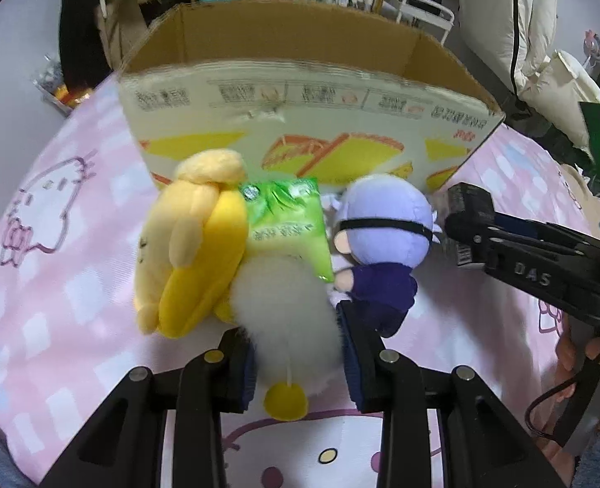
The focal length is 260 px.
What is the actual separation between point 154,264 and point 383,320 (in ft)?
0.420

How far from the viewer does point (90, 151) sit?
19.3 centimetres

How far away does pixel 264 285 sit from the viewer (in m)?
0.101

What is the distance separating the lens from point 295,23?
167 mm

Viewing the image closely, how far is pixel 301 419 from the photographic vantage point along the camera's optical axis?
0.124 meters

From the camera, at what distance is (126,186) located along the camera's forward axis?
174mm

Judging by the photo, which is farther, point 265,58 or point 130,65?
point 265,58

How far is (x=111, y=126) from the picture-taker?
21.1 cm

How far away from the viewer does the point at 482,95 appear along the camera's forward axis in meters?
0.139

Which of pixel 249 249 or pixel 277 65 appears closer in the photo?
pixel 277 65

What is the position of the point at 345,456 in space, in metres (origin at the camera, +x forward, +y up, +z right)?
(0.115, -0.130, 0.027)

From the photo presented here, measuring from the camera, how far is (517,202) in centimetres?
24.3

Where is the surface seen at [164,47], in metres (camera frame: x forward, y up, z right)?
(0.125, 0.141, -0.098)

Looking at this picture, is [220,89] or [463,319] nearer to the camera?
[220,89]

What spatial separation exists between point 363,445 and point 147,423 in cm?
13.2

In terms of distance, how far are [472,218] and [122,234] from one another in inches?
9.97

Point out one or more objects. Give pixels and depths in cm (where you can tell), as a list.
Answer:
- purple-haired doll [380,245]: 14.0 cm
- white fluffy plush [288,304]: 9.6 cm
- green tissue pack [288,225]: 14.8 cm
- pink checked bedspread [55,262]
- yellow plush dog [192,241]
- cardboard box [305,95]: 10.6 cm

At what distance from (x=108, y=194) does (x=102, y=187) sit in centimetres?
1.5
